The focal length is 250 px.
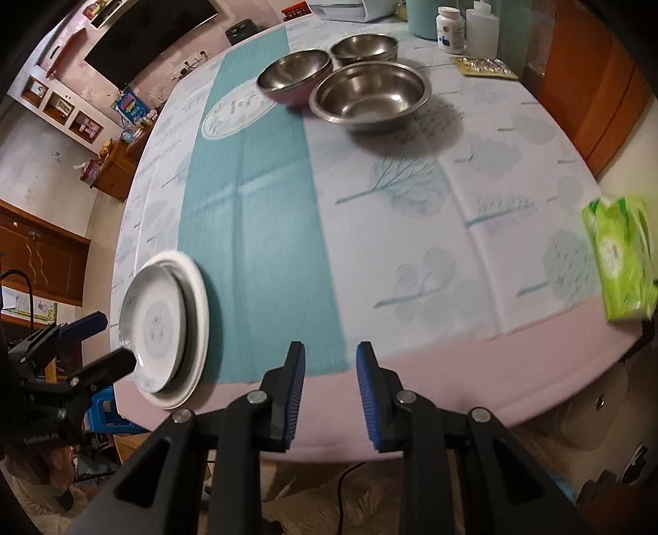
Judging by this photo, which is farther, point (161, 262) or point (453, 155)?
point (161, 262)

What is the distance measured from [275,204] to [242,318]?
0.422 ft

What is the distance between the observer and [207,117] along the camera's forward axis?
1.265ft

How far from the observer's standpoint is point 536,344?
0.527 ft

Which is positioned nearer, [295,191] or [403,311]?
[403,311]

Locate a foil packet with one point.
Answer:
(483, 66)

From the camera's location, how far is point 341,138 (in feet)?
0.87

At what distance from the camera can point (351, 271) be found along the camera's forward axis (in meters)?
0.23

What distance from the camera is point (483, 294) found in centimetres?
18.6

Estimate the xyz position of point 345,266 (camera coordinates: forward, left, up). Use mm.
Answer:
(227, -13, 16)

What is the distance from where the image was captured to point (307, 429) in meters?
0.20

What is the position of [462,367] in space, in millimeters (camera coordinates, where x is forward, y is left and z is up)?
(178, -108, -68)

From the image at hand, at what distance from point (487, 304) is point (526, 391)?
8.8 centimetres

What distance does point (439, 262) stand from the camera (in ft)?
0.67

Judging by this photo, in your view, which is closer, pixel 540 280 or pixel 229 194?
pixel 540 280

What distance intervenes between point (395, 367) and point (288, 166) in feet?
0.81

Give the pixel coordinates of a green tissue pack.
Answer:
(620, 268)

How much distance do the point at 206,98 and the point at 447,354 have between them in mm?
668

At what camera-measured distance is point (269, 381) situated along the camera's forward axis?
0.09m
